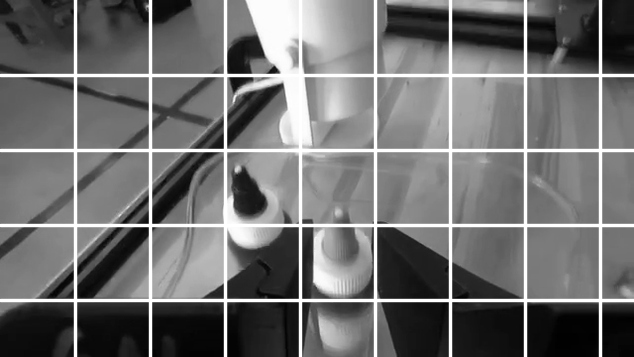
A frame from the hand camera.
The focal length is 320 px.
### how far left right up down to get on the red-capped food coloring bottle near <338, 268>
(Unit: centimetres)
Left 0.4 centimeters, then down 1.0 centimeters

